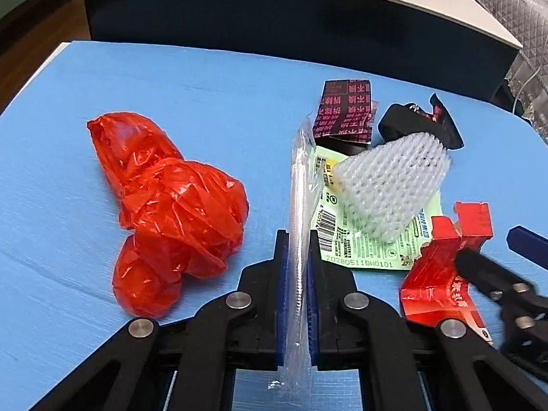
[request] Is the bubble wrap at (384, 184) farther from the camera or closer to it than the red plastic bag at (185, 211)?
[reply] farther
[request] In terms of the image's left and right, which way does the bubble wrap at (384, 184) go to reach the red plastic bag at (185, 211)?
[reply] left
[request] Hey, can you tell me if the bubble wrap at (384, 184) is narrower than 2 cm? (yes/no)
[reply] no
